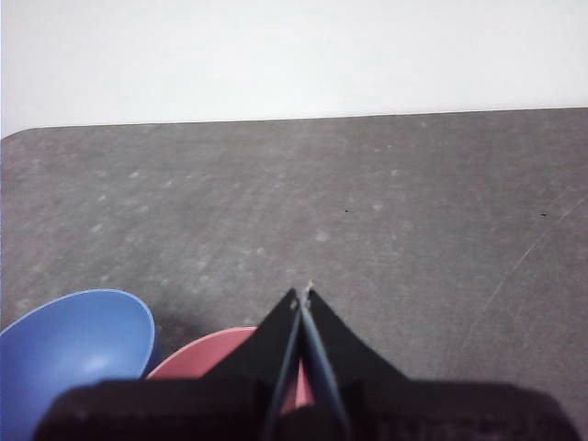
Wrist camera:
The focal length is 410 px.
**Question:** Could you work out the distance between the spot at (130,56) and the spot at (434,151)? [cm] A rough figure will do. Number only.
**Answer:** 59

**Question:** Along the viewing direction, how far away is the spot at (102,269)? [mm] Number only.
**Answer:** 506

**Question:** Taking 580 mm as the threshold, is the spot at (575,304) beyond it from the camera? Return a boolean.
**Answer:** false

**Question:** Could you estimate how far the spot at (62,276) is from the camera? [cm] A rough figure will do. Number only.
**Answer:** 51

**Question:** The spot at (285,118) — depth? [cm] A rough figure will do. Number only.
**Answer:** 80

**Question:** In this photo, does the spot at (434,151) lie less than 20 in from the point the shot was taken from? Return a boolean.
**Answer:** false

